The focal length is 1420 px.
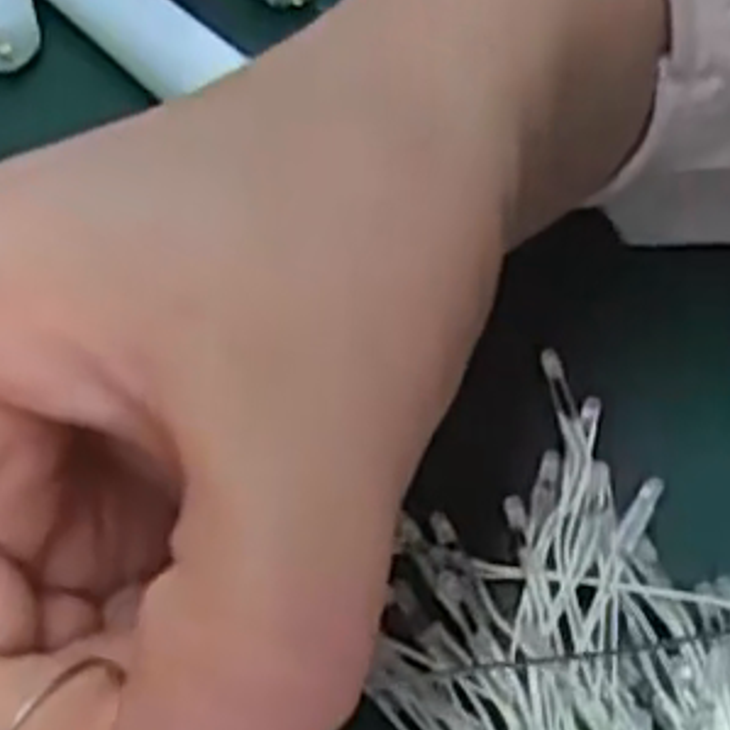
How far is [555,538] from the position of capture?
24.7cm

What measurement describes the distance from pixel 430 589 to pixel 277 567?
0.106 meters

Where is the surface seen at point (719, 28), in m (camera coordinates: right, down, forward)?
(0.058, -0.056, 0.233)

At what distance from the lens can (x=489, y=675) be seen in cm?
22.8

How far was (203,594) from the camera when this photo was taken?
0.133 m

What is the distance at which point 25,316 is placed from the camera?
0.476 feet

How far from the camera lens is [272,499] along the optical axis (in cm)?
13.9

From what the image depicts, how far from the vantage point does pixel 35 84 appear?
32.6 centimetres

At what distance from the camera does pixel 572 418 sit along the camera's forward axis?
0.849ft

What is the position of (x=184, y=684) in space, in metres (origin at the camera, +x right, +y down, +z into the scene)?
(-0.017, 0.029, 0.130)

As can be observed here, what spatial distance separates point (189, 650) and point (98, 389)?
0.031m

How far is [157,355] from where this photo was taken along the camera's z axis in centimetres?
14.6

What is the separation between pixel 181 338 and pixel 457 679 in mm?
103

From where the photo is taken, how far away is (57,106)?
0.324 meters

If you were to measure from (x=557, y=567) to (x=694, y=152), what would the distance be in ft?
0.253

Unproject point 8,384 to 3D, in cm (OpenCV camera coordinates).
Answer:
(-3.7, 0.2, 14.6)
